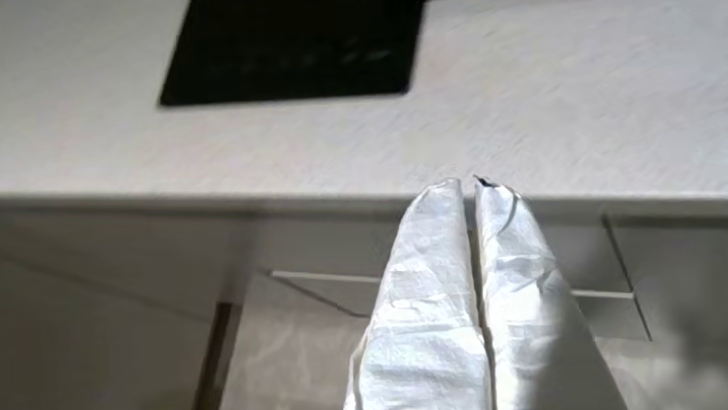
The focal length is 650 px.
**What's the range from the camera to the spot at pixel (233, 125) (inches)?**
Around 27.7 inches.

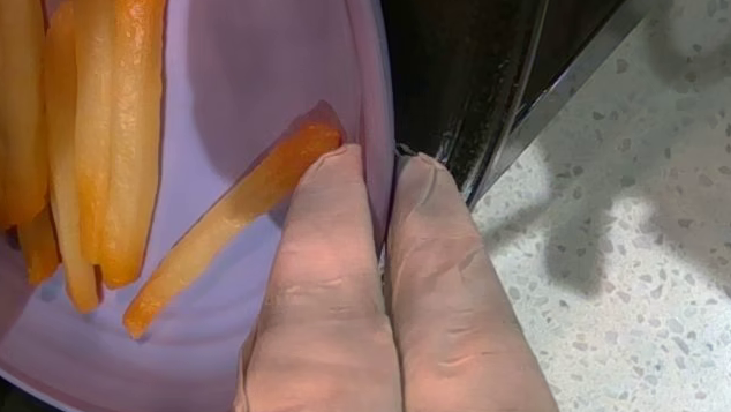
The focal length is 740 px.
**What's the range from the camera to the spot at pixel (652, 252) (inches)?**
Around 7.2 inches.

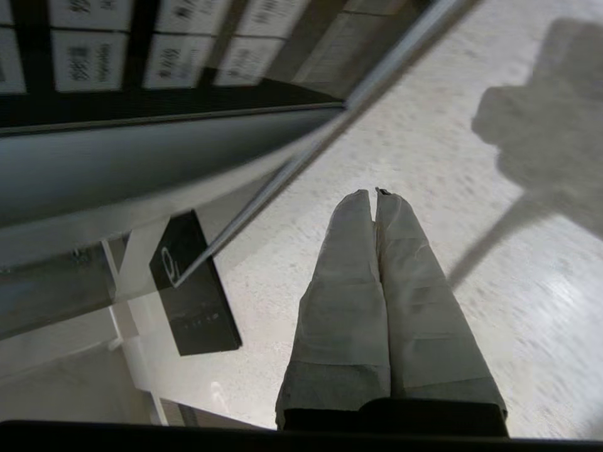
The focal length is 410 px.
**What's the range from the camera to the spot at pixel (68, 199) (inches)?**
Around 4.8 inches.

